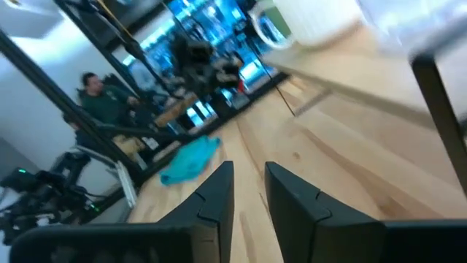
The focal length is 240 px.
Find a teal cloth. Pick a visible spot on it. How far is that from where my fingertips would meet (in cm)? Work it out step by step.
Where the fingertips would meet: pixel (254, 171), depth: about 10.9 cm
Teal cloth: pixel (193, 156), depth: about 65.1 cm
Forward = object depth - fingertip depth = 65.1 - 10.9 = 54.2 cm
Right of the fingertips: about -11.5 cm
Down from the fingertips: about 5.3 cm
Distance = sqrt(forward^2 + right^2 + down^2) = sqrt(54.2^2 + (-11.5)^2 + 5.3^2) = 55.7 cm
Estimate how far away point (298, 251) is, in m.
0.072
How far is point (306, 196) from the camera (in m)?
0.073
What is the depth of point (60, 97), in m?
0.674
